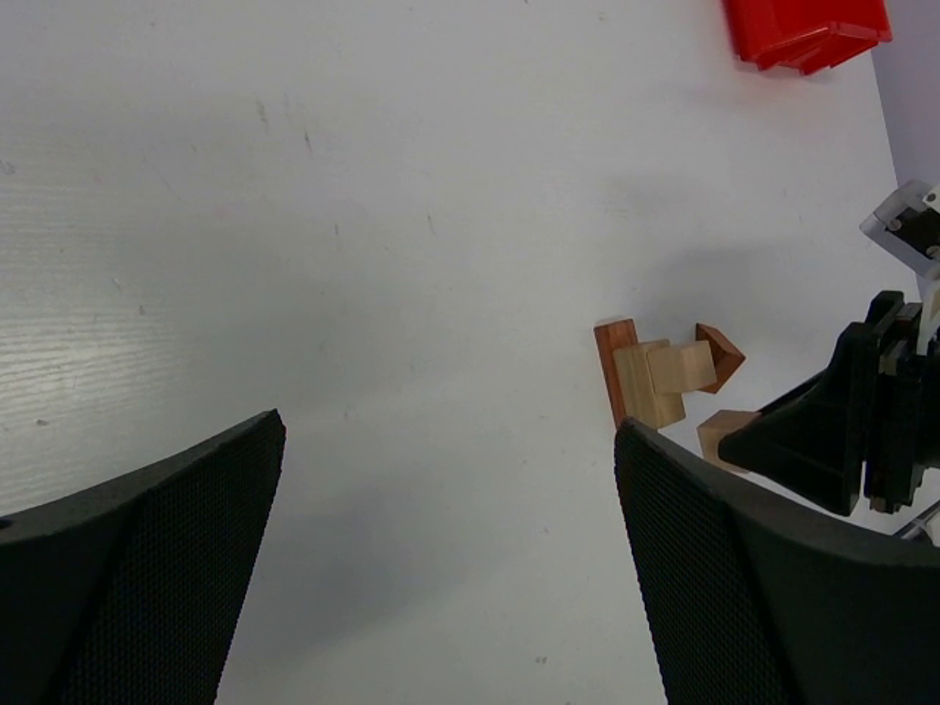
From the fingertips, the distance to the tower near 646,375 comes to 28.3 centimetres.
